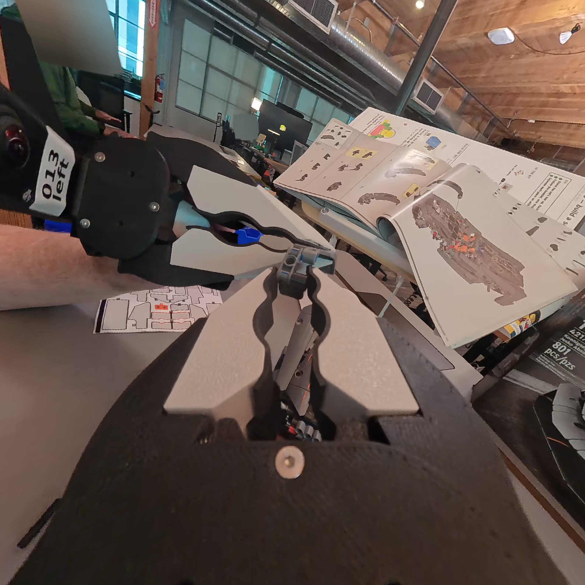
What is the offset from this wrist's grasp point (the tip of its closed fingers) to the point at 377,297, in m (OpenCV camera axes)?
(0.228, 0.029, 0.508)

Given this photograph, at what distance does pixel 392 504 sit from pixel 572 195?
0.557 metres

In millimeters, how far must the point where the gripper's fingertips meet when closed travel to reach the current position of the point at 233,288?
318

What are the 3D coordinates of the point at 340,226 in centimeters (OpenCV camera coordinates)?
(8.0, -11.1, 41.2)

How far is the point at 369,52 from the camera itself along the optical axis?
3.979 metres

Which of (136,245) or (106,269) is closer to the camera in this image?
(136,245)

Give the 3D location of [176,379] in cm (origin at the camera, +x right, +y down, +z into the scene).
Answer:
(-3.3, 2.5, 7.0)

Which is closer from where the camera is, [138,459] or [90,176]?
[138,459]

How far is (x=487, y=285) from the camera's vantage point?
13.21 inches

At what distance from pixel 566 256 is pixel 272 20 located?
18.569ft

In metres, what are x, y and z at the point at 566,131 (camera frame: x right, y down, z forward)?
(5.313, -3.127, 4.758)

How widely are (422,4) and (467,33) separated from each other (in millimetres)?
735

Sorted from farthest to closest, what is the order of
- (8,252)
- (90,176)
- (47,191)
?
1. (8,252)
2. (90,176)
3. (47,191)

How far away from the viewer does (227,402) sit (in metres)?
0.064

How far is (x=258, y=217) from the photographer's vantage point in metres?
0.154

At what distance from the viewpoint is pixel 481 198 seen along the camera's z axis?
37.6 centimetres

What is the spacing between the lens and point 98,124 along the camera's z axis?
1.528 m

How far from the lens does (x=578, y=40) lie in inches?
121.24

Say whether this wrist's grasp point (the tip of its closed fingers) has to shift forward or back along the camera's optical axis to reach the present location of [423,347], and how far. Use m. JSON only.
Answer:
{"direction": "forward", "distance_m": 0.377}

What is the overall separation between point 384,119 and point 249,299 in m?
0.602

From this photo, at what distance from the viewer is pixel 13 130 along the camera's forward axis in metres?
0.094

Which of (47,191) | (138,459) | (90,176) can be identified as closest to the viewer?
(138,459)

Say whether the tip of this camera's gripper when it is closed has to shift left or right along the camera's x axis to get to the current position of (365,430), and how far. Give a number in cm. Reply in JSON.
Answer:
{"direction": "right", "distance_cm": 1.7}

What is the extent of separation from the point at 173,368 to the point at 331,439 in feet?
0.629

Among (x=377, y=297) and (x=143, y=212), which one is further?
(x=377, y=297)

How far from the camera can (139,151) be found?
5.76 inches

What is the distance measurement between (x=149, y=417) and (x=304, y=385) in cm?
19.0
